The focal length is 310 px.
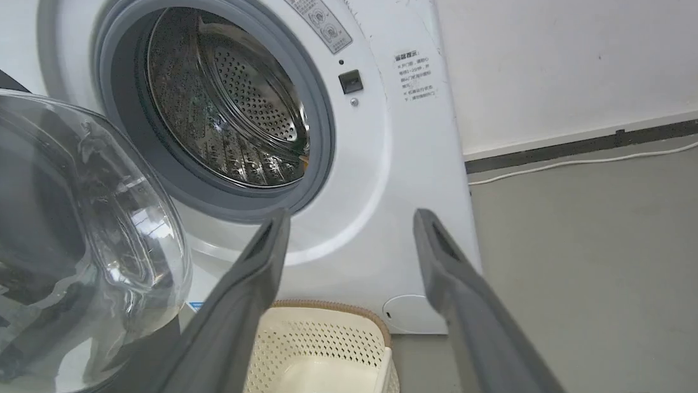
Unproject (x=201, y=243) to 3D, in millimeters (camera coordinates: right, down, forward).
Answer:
(-265, 84, 551)

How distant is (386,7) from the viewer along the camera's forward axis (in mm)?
274

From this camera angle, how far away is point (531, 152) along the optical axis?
33.90 inches

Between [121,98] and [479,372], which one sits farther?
[121,98]

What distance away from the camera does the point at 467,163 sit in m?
0.918

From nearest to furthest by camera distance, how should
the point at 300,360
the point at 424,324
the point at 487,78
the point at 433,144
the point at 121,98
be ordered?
the point at 433,144, the point at 121,98, the point at 424,324, the point at 300,360, the point at 487,78

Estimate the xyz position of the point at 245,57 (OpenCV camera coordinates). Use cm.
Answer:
(-24.1, -32.4, 72.0)

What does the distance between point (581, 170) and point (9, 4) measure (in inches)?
44.28

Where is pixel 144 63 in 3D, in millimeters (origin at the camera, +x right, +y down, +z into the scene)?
(-299, -194, 444)

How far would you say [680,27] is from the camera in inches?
25.20

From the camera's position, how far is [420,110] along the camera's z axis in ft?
1.047

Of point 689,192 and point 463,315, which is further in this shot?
point 689,192

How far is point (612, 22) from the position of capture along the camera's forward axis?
0.664 m

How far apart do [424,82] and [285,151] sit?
1.903 ft

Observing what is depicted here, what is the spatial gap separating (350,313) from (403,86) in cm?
36.4

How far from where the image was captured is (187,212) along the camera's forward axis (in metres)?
0.514

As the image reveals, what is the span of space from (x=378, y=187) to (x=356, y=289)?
20.4 centimetres

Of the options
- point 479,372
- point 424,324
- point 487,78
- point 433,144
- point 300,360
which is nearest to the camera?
point 479,372

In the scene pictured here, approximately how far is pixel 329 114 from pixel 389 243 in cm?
19.3

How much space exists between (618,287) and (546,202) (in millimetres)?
260

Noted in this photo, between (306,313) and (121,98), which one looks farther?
(306,313)

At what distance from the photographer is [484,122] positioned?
0.850m

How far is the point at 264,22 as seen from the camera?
0.317 m
